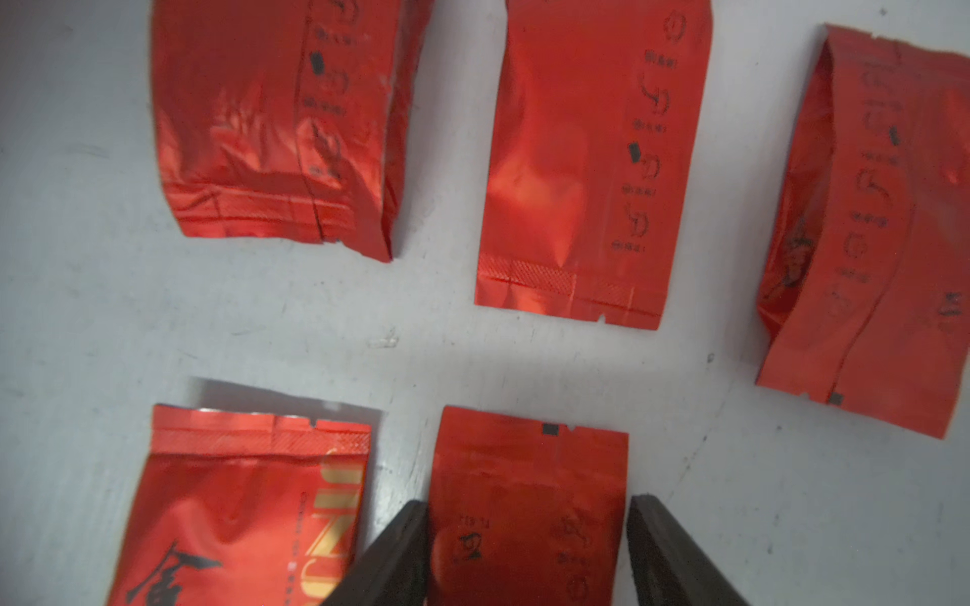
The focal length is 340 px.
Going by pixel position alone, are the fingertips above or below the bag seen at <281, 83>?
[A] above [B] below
[B] below
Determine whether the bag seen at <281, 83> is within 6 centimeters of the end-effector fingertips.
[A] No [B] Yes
[A] No
